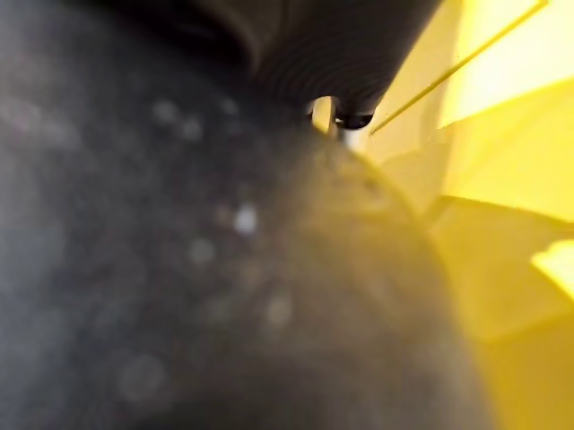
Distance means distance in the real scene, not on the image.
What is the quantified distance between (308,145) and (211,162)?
28mm

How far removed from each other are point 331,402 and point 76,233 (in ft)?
0.148

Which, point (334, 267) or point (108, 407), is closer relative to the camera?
point (108, 407)

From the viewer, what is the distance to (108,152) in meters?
0.045

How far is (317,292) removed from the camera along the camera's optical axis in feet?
0.181

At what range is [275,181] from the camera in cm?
6.2

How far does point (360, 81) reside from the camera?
2.63 inches

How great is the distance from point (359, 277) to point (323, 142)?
0.036 meters

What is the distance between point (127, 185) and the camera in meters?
0.046

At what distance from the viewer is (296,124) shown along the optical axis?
2.74 inches

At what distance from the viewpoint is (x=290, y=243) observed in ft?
0.192

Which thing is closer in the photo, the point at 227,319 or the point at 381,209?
the point at 227,319

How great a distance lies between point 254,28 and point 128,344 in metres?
0.054

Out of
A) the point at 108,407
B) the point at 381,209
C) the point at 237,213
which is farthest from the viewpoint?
the point at 381,209

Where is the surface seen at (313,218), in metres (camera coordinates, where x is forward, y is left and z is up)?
(0.065, -0.009, 0.002)

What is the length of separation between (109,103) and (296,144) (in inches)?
1.53

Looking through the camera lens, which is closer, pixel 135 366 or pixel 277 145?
pixel 135 366

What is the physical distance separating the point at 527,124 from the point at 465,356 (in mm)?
146

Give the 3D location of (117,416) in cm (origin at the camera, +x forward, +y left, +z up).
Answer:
(3.4, 1.9, -2.2)

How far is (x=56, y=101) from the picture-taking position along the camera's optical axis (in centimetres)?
4.2

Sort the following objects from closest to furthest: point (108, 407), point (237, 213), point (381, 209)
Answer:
point (108, 407) → point (237, 213) → point (381, 209)

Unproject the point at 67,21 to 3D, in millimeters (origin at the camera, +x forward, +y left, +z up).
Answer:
(42, 31, 31)

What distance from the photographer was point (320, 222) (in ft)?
0.215
